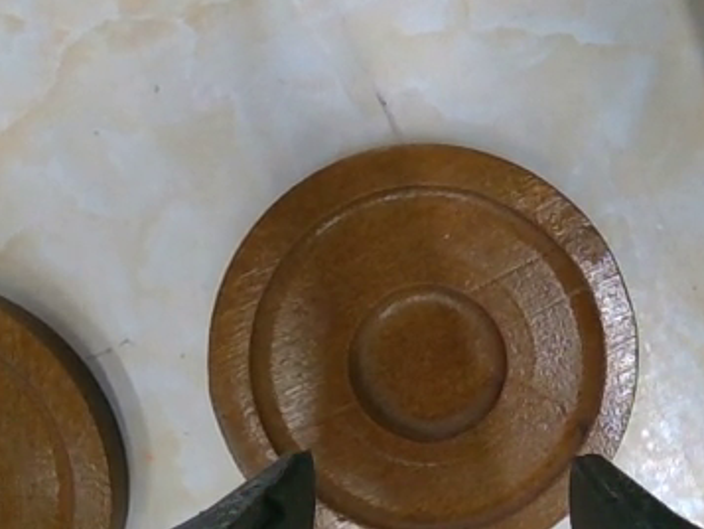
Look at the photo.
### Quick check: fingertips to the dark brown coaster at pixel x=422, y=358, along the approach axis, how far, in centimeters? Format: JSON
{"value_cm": 5}

